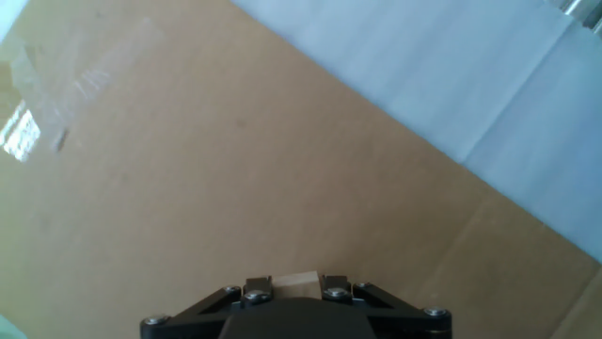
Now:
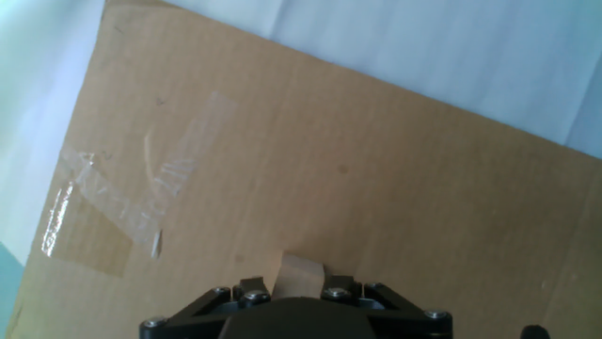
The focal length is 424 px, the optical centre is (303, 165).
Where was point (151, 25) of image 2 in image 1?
out of view
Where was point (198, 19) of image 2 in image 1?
out of view
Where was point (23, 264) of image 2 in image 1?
out of view
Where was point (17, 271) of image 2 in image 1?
out of view
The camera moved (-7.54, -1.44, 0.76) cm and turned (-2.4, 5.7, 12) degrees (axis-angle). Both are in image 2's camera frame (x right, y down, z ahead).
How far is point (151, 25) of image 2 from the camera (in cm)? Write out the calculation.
In image 1: out of view, so can't triangulate
Estimated depth ≈ 28.4 cm
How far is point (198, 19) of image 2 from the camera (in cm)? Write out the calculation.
In image 1: out of view, so can't triangulate
Estimated depth ≈ 28.5 cm
